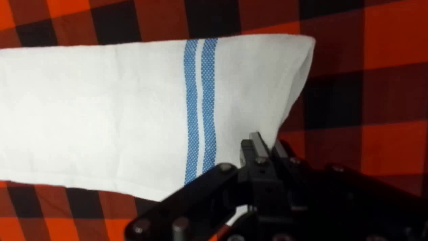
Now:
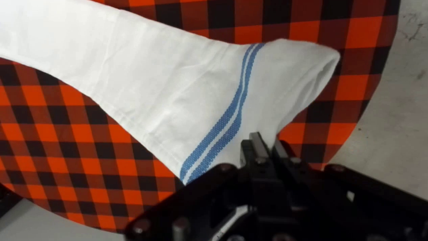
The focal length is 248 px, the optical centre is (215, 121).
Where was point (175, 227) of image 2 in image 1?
on the gripper
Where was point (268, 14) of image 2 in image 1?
[312, 110]
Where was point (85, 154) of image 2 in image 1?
out of view
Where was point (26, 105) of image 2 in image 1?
out of view
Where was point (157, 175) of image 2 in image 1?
out of view
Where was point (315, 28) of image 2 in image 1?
[412, 132]
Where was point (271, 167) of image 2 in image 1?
on the gripper
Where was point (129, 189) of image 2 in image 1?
out of view
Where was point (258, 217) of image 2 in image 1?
on the gripper
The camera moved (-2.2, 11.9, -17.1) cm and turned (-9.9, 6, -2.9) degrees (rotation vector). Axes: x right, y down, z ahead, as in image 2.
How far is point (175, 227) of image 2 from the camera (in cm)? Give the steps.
In image 1: it moves with the camera, so can't triangulate
Depth by eye: about 8.7 cm
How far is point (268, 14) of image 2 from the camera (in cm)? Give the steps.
In image 1: (312, 110)
Lens distortion: small
Corrected for the turn = (312, 110) rotated by (9.9, -6, 2.9) degrees = (286, 72)
Shift in y = 72 - 14 = 58 px
Pixels from centre = 72 - 121 = -49 px
Depth = (focal length * move down - pixels from centre * move ahead) / shift = (248 * 11.9 - (-49) * (-17.1)) / 58 = (2951.2 - 837.9) / 58 = 2113.3 / 58 = 36.4 cm
